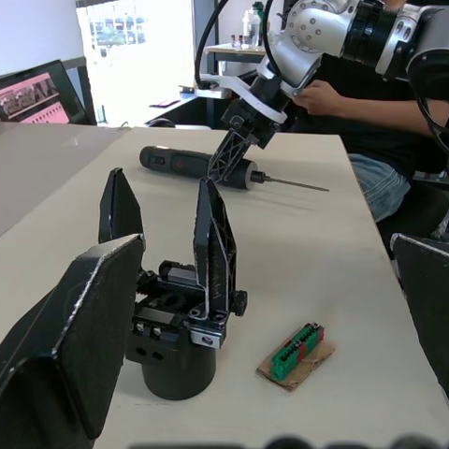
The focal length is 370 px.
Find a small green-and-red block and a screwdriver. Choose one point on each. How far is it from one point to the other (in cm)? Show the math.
Small green-and-red block: pixel (303, 341), depth ≈ 25.1 cm
Screwdriver: pixel (162, 159), depth ≈ 48.7 cm
Offset in the image plane ≈ 21.7 cm
Depth offset = 48.7 - 25.1 = 23.6 cm
Total distance = sqrt(offset in the image plane^2 + depth offset^2) = sqrt(21.7^2 + 23.6^2) = 32.1 cm
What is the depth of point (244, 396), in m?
0.229
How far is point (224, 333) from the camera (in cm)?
19.9
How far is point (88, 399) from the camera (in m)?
0.065
